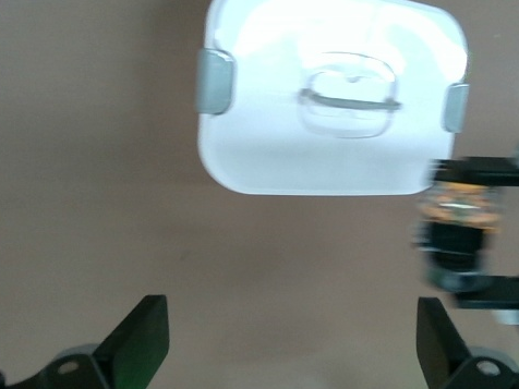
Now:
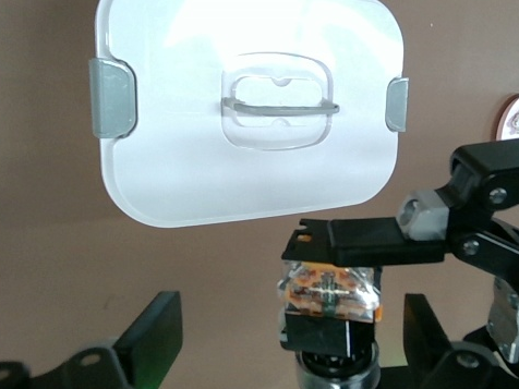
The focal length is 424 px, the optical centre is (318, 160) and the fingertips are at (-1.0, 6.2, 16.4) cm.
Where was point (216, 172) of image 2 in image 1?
[290, 151]
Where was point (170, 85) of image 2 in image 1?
[261, 75]
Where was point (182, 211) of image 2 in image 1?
[261, 181]
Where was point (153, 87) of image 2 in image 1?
[247, 75]
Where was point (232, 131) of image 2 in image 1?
[306, 118]
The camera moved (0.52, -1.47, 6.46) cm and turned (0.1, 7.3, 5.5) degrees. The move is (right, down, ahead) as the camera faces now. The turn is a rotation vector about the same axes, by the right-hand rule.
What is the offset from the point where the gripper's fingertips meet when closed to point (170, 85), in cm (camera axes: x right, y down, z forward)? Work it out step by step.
In image 1: (261, 75)
Lens distortion: small
Corrected for the turn = (261, 75) rotated by (-0.1, -7.3, -5.5) degrees = (197, 82)
Disparity in x = 197 - 170 = 27 px
Pixels from centre = 197 - 318 = -121 px
Depth = (focal length * move right - pixels from centre * move ahead) / disparity = (424 * 0.52 - (-121) * 6.46) / 27 = (220.48 - (-781.66)) / 27 = 1002.14 / 27 = 37.1 cm
Right of the camera = (x - centre x) * depth / focal length = (170 - 318) * 37.1 / 424 = -13.0 cm
Down from the camera = (y - centre y) * depth / focal length = (85 - 160) * 37.1 / 424 = -6.6 cm
Offset = (right, down, depth) - fingertips = (-13.0, -6.6, 37.1) - (-1.0, 6.2, 16.4) = (-12.0, -12.8, 20.7) cm
Between the fingers? no
